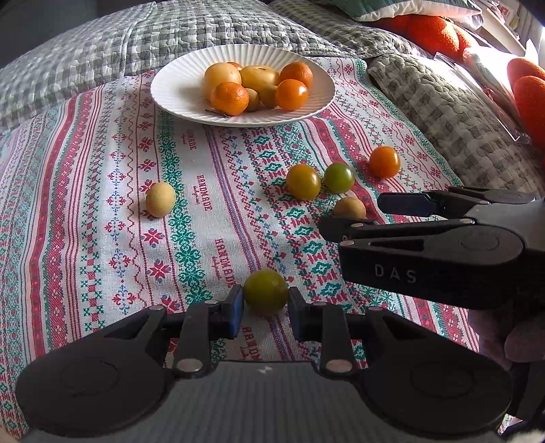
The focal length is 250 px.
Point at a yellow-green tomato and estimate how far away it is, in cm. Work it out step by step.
Position in the image: (265, 288)
Edges: (249, 276), (282, 308)
Size in the image = sqrt((282 - 249)^2 + (308 - 276)^2) = 46 px
Physical size ≈ 2.7 cm
Distance from the camera = focal length * physical size / size in the image = 250 * 2.7 / 46 = 14.7 cm
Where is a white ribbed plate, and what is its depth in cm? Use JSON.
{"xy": [176, 91], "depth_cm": 24.4}
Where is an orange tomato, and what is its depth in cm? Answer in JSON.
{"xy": [292, 93], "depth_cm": 22.5}
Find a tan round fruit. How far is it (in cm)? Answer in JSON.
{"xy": [220, 73], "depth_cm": 22.8}
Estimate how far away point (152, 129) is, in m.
0.237
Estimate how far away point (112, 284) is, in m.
0.162
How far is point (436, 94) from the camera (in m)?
0.274
